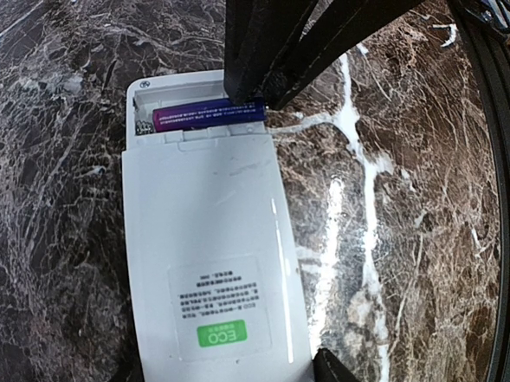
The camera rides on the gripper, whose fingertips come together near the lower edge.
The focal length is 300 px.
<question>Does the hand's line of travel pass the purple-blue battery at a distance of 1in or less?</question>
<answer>no</answer>
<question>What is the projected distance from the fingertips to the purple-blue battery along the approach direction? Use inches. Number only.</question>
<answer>1.8</answer>
